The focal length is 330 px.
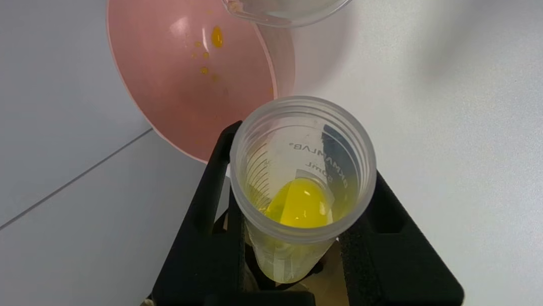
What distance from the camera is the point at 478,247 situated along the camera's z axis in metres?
0.273

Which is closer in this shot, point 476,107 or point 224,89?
point 476,107

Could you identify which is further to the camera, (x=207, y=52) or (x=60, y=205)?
(x=60, y=205)

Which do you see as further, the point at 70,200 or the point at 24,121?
the point at 70,200

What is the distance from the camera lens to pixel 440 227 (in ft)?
0.921

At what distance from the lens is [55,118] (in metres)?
0.297

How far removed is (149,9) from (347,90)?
0.545 ft

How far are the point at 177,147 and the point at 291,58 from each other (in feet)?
0.400

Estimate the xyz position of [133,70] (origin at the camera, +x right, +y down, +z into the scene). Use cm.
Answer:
(-11.5, -6.9, 26.4)

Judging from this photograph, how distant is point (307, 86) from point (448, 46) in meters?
0.107

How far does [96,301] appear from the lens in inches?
18.73

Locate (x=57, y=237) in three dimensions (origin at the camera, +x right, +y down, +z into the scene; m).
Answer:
(-0.245, 0.097, 0.359)

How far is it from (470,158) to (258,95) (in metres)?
0.168

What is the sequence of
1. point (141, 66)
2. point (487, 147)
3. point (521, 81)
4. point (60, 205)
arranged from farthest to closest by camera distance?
1. point (60, 205)
2. point (141, 66)
3. point (487, 147)
4. point (521, 81)

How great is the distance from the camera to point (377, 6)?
8.28 inches

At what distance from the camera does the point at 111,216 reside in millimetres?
430

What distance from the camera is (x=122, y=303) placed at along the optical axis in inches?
21.43

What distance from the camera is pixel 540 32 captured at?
0.177m

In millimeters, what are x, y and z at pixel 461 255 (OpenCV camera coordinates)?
(163, 88, 285)

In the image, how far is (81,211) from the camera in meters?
0.376

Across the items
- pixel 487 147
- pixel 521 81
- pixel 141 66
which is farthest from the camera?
pixel 141 66

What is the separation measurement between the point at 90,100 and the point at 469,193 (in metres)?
0.354

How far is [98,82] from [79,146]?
0.236 feet
